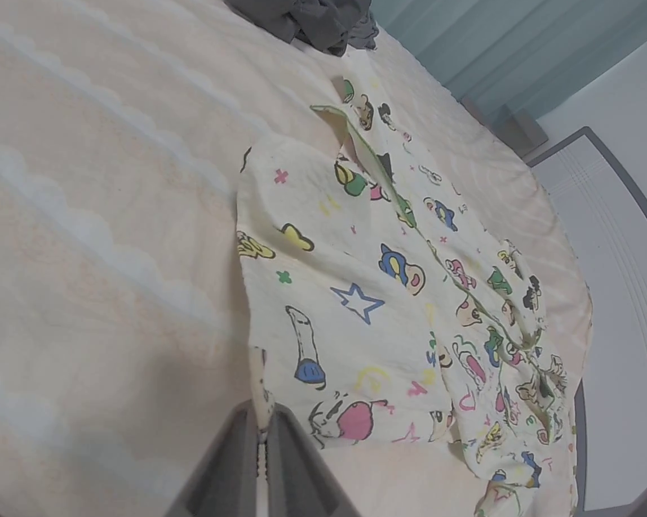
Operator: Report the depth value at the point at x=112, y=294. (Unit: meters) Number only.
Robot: 0.100
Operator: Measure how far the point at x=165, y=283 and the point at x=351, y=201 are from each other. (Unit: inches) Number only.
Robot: 4.9
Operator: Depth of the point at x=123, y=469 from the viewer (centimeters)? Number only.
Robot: 8.0
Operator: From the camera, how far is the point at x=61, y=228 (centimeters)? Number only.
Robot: 9.3
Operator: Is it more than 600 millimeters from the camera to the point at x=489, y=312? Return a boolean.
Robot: False
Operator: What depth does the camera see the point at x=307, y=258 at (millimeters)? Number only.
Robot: 150
